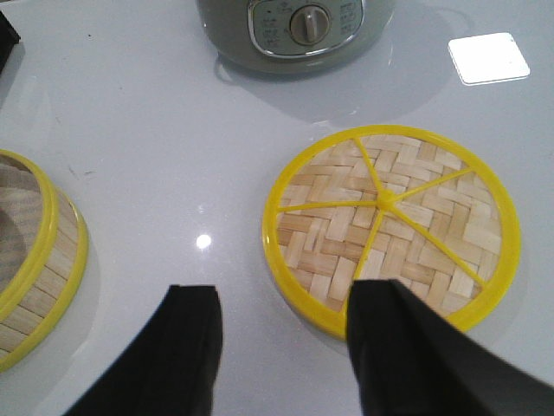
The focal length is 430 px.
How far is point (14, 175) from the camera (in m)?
0.441
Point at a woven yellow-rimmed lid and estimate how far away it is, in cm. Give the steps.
Position in the image: (389, 217)
Opposite edges: (262, 238), (518, 222)
Size in pixels = √((518 − 262)² + (238 − 222)²) = 256 px
True size ≈ 21.8 cm
Distance from the camera = focal length × true size ÷ size in pixels = 430 × 21.8 ÷ 256 = 36.6 cm
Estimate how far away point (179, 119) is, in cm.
51.4
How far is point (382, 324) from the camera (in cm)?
9.0
